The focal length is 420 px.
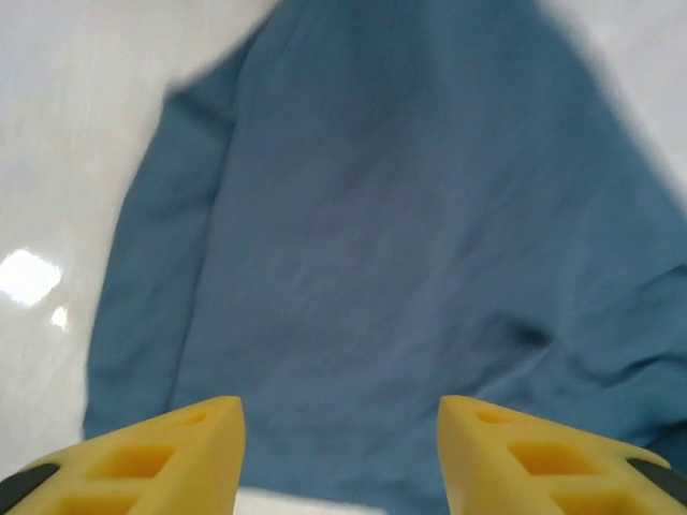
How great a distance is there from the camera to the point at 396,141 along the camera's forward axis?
0.213 meters

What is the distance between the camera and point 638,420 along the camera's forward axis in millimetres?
297

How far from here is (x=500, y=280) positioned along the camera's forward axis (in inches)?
9.80

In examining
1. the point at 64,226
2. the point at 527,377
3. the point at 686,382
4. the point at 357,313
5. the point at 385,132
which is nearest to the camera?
the point at 64,226

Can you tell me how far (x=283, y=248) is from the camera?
21.3 centimetres

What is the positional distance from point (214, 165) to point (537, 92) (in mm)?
173

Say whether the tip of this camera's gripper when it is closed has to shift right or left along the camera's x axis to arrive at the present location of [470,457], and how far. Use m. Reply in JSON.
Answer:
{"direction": "right", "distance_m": 0.023}

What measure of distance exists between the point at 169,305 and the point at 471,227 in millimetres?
165

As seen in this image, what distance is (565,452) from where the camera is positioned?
6.9 cm

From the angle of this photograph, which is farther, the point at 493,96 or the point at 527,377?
the point at 527,377

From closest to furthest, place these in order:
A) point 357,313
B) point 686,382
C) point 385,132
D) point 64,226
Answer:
1. point 64,226
2. point 385,132
3. point 357,313
4. point 686,382

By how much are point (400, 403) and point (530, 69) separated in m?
0.200

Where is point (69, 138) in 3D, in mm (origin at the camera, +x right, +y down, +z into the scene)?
(-114, -51, 177)

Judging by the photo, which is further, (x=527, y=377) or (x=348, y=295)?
(x=527, y=377)

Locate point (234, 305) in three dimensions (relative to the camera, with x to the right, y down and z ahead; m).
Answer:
(-0.052, 0.023, 0.213)

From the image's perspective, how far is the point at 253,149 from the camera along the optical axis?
198 millimetres

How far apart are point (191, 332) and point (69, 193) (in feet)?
0.274

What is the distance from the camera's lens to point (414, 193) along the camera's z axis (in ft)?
0.730

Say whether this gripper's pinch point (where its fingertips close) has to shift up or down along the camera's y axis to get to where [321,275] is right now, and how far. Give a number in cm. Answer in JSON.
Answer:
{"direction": "up", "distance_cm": 2.7}

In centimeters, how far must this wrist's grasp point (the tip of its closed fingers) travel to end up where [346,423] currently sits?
16.6

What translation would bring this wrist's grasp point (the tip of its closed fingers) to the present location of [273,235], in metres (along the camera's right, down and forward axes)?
(-0.033, -0.047, 0.117)

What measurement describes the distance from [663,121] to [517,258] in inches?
4.74

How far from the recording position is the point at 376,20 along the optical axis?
0.643 feet

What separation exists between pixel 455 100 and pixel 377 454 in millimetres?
209

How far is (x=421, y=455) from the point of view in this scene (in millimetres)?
266

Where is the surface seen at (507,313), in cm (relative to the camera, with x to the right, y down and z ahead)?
(10.3, 3.3, 25.5)

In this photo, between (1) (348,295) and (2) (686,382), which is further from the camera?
(2) (686,382)
